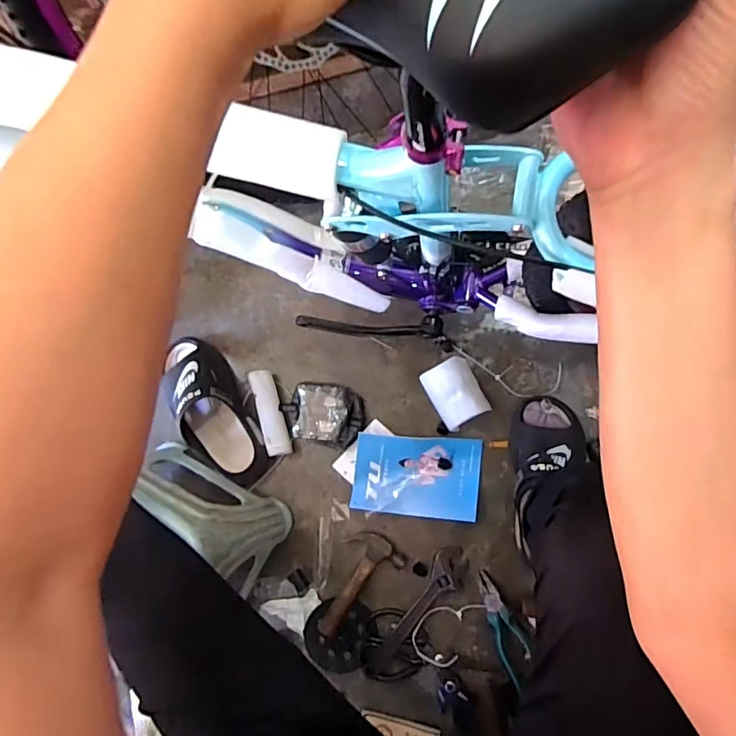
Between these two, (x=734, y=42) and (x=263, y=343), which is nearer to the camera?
(x=734, y=42)

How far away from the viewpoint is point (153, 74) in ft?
0.63

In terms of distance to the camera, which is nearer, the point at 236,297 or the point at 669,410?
the point at 669,410

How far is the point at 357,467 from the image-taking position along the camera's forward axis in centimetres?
86.2

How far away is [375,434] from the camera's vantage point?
0.87 m

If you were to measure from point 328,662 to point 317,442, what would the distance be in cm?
36.4

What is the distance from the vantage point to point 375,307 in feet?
2.29

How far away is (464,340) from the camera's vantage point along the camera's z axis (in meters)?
0.89

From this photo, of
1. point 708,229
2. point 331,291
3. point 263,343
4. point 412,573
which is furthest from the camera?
point 263,343

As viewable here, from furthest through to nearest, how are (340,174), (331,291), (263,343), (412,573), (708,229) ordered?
(263,343)
(412,573)
(331,291)
(340,174)
(708,229)

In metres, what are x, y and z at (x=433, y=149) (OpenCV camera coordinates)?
(0.048, -0.155, 0.379)

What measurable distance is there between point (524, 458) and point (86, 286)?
0.71m

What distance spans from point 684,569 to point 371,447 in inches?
24.51

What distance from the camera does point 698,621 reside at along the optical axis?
0.822 feet

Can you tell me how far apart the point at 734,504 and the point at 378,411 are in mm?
678

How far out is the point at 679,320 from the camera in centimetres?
23.6

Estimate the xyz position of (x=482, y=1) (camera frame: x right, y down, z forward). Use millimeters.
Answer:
(40, -126, 185)

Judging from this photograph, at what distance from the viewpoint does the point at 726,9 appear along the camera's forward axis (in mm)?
188

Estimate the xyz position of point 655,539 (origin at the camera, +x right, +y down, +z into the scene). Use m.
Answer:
(0.156, 0.093, 0.265)

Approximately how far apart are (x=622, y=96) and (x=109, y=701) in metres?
0.32

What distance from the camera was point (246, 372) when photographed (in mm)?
936

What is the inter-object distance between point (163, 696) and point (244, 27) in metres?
0.61

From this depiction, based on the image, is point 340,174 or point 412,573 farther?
point 412,573
